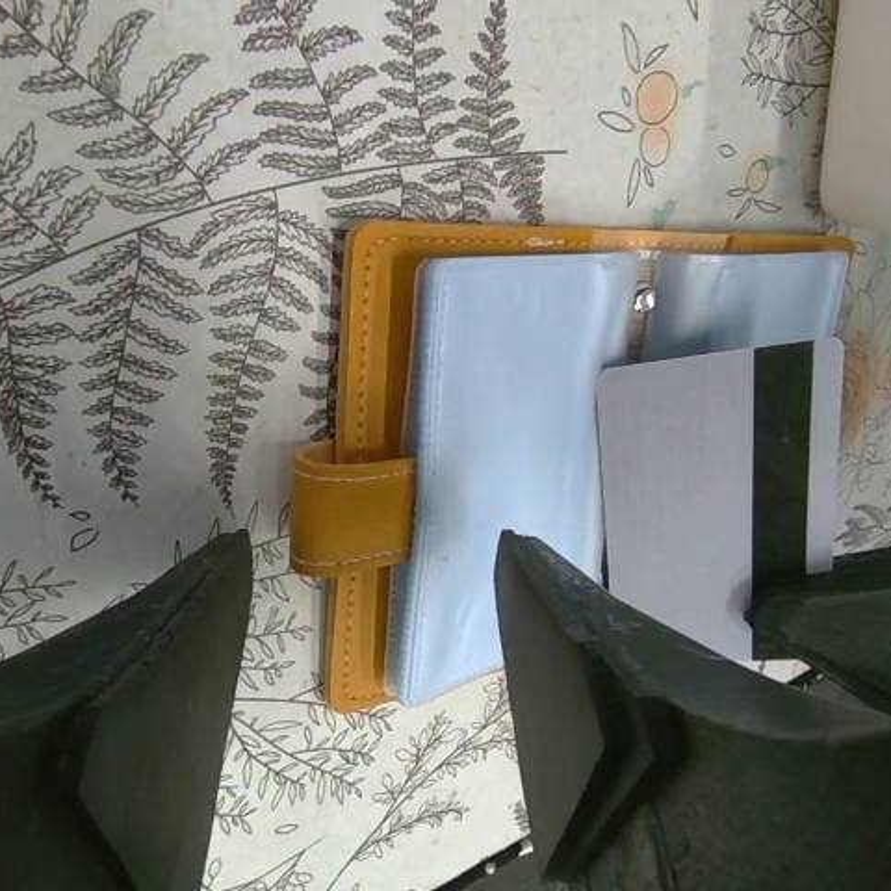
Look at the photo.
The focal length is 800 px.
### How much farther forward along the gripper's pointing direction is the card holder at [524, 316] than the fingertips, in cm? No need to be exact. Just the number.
4

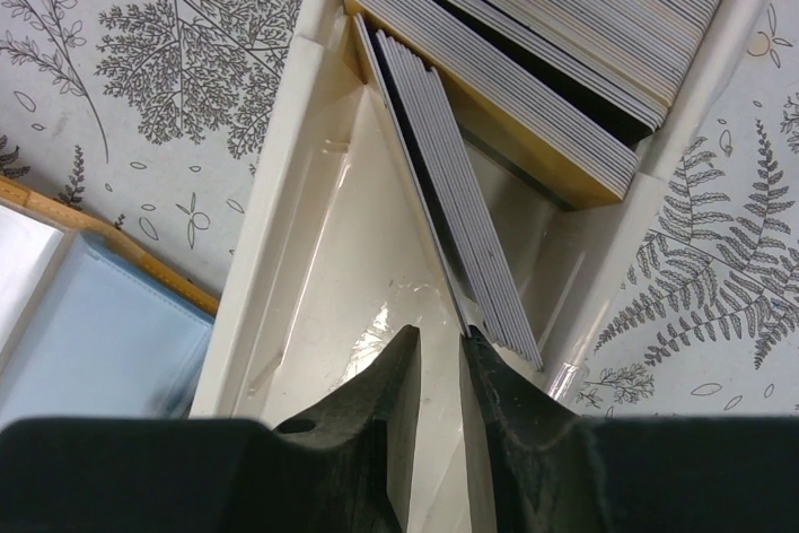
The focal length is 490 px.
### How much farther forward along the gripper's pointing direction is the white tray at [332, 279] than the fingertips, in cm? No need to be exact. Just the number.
4

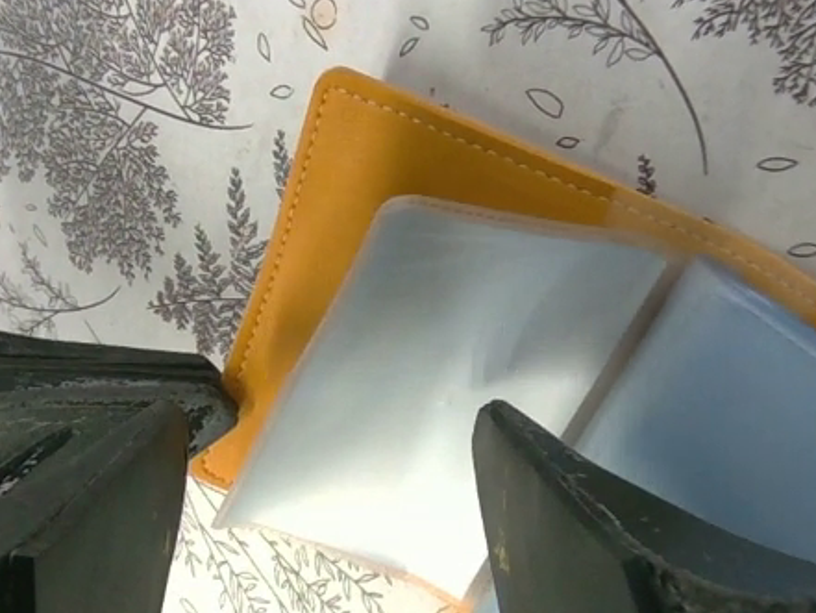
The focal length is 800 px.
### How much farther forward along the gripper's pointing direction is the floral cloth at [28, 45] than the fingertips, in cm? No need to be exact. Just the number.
15

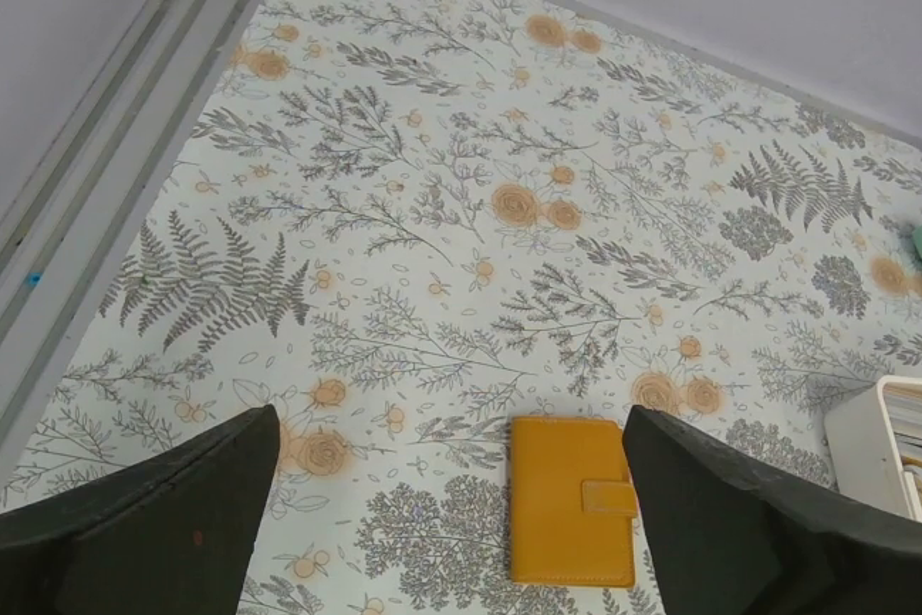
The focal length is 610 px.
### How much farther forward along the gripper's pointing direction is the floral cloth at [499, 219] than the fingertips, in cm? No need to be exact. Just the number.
30

